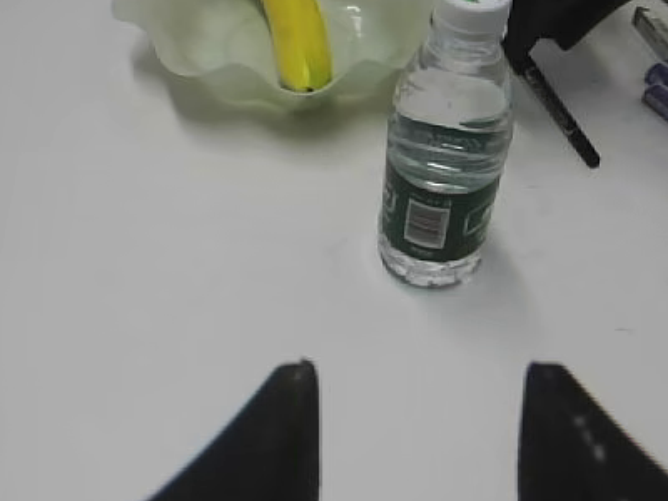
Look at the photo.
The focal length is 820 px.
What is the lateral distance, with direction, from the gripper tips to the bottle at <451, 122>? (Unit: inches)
0.7 in right
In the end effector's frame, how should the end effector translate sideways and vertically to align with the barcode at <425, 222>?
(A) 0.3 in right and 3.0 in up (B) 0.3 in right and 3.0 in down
B
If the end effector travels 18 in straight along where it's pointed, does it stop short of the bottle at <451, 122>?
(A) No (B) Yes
A
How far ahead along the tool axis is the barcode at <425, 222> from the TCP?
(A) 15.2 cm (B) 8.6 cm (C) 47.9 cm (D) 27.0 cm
D
